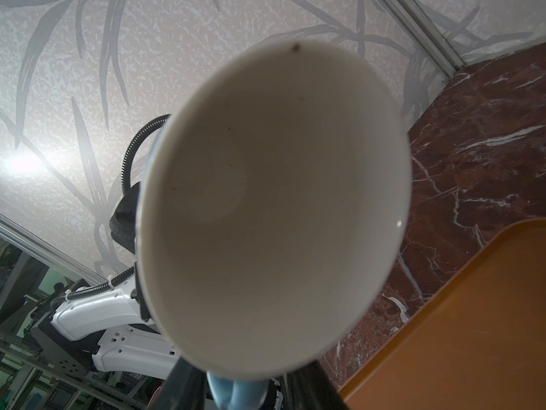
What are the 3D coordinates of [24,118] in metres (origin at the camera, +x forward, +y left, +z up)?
(0.505, 0.629, 0.206)

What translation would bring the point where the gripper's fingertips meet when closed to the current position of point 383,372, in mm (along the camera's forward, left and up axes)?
(232, -157, -157)

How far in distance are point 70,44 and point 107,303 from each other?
58.6 centimetres

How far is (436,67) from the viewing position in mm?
651

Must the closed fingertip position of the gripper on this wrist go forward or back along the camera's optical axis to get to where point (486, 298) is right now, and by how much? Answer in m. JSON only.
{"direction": "forward", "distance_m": 0.201}

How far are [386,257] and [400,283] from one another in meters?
0.37

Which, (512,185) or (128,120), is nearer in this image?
(512,185)

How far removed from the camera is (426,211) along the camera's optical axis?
43.2 centimetres

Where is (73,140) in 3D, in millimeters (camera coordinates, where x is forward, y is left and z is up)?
(537, 522, 158)

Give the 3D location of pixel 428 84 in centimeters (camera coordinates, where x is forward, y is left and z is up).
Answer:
(66.2, -39.8, 29.3)

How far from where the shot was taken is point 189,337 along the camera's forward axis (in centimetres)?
5.3

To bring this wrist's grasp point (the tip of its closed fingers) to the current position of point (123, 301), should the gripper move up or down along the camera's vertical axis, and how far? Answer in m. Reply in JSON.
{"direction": "down", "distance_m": 0.063}

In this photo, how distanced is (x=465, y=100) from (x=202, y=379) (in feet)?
2.15

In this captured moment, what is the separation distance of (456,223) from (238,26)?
58.1 cm

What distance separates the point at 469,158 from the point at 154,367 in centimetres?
61.0

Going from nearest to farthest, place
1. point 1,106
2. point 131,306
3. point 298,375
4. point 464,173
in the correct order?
point 298,375
point 131,306
point 464,173
point 1,106

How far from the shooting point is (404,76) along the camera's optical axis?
25.45 inches

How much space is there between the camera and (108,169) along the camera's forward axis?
570mm

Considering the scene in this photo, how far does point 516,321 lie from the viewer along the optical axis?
26.5 centimetres

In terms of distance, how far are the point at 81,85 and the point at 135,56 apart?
0.505ft

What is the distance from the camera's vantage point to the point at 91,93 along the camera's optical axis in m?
0.52

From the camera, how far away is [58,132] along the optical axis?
527 mm

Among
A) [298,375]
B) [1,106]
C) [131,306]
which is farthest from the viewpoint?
[1,106]

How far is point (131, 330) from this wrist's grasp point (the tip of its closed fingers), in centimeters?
38.8

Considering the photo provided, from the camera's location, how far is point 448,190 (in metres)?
0.42

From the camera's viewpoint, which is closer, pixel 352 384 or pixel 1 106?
pixel 352 384

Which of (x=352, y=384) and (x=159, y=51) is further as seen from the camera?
(x=159, y=51)
